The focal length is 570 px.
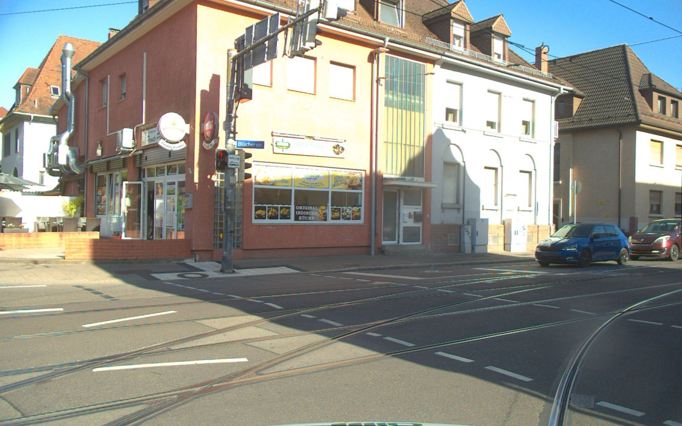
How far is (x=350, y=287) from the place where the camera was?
482 inches

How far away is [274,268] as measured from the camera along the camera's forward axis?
16459mm

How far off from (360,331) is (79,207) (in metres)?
21.9

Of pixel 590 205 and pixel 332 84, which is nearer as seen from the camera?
pixel 332 84

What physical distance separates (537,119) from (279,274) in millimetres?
17032

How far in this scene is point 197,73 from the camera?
659 inches

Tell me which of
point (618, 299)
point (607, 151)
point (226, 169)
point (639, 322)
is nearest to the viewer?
point (639, 322)

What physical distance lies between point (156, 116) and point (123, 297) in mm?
9922

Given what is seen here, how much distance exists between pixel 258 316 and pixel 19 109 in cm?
4067

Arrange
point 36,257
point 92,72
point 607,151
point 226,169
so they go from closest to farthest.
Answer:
1. point 226,169
2. point 36,257
3. point 92,72
4. point 607,151

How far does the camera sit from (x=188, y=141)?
17.1 metres

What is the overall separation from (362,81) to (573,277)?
388 inches

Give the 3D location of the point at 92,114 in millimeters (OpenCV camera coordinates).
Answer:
(-11298, -4038, 25483)

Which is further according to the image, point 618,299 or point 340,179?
point 340,179

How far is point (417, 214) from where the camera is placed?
73.5ft

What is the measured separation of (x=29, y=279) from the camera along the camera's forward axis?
13.3 meters

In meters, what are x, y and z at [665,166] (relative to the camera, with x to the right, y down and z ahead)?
(19.89, -2.57, 35.80)

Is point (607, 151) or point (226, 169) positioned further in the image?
point (607, 151)

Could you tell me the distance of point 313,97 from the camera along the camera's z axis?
19219 millimetres

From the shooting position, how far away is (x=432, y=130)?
74.8 feet

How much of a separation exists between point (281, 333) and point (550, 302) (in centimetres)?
547

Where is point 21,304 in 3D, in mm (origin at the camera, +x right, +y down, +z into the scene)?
(-5546, 1538, 9775)

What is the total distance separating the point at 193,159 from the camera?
1680cm
